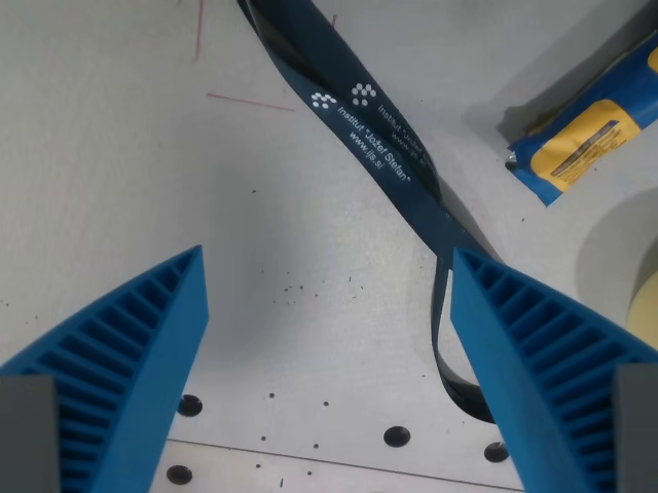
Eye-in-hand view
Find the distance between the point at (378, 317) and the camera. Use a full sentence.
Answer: The estimated depth of the point at (378, 317) from the camera is 386 millimetres.
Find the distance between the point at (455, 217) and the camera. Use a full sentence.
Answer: The estimated depth of the point at (455, 217) from the camera is 357 millimetres.
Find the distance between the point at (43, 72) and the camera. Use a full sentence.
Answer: The estimated depth of the point at (43, 72) from the camera is 321 millimetres.
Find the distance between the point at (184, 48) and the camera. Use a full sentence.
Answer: The estimated depth of the point at (184, 48) from the camera is 316 millimetres.
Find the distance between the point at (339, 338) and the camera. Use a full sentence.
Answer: The estimated depth of the point at (339, 338) from the camera is 392 millimetres.
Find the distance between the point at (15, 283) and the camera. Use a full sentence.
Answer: The estimated depth of the point at (15, 283) from the camera is 374 millimetres.
